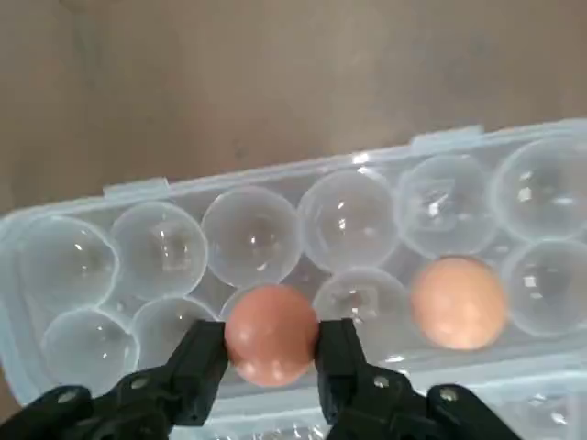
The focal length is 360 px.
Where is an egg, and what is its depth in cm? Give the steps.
Location: (271, 325)
Opposite edges: (271, 285), (271, 386)
Size in the image = 386 − 285 = 101 px
True size ≈ 3.5 cm
Distance = focal length × true size / size in the image = 360 × 3.5 / 101 = 12.5 cm
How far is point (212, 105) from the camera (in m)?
0.191
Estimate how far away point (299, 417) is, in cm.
17.8
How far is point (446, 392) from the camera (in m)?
0.089
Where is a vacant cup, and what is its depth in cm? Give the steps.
Location: (161, 242)
Opposite edges: (152, 202), (171, 296)
Size in the image = √((171 − 152)² + (296 − 202)²) = 96 px
True size ≈ 5.1 cm
Distance = focal length × true size / size in the image = 360 × 5.1 / 96 = 19.1 cm
